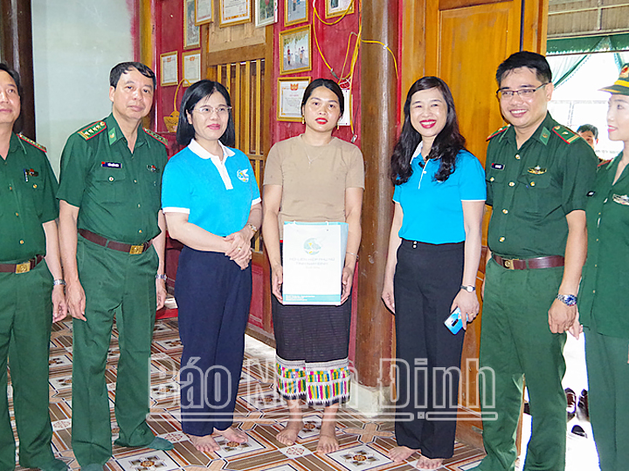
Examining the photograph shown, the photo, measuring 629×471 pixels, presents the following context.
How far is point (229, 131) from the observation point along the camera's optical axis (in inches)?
110

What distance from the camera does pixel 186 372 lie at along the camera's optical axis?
8.98 ft

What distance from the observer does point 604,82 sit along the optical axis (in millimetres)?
7168

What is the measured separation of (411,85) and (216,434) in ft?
6.23

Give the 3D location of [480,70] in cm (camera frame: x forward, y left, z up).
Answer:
(275, -73, 73)

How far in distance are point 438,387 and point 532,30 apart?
1.53 m

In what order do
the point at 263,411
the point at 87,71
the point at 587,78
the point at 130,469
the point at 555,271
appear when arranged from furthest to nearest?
the point at 587,78 → the point at 87,71 → the point at 263,411 → the point at 130,469 → the point at 555,271

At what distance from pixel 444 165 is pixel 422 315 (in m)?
0.65

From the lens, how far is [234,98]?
4.58 m

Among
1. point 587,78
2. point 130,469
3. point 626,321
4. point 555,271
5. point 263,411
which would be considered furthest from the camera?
point 587,78

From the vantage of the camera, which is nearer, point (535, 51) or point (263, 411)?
point (535, 51)

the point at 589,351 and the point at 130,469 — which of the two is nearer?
the point at 589,351

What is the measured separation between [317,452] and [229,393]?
51 centimetres

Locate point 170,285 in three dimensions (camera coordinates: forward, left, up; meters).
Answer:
(5.62, 1.30, -0.45)

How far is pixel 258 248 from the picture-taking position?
14.8 ft

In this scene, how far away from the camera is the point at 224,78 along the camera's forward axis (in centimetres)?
473

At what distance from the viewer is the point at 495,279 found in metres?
2.47

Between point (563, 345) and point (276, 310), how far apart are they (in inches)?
47.9

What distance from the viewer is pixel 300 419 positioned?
3.07 m

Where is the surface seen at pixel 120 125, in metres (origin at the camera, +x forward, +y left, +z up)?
(2.64, 0.82, 0.47)

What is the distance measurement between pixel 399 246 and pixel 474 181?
0.44m

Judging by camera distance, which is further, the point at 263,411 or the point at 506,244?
the point at 263,411

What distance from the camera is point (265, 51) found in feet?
13.6
